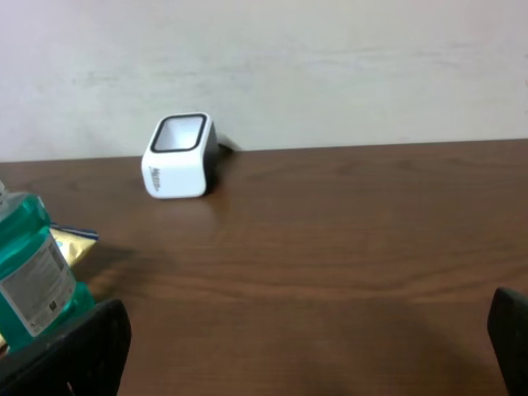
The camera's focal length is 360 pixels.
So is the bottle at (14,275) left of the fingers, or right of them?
left
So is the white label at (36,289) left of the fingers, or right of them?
left
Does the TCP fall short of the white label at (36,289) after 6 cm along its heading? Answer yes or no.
yes
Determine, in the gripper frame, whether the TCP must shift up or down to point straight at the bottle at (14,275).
down
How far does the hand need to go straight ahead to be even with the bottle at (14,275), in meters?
approx. 0.127 m
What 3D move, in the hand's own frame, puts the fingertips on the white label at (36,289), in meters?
left by 0.196 m; down by 0.100 m; forward by 0.135 m
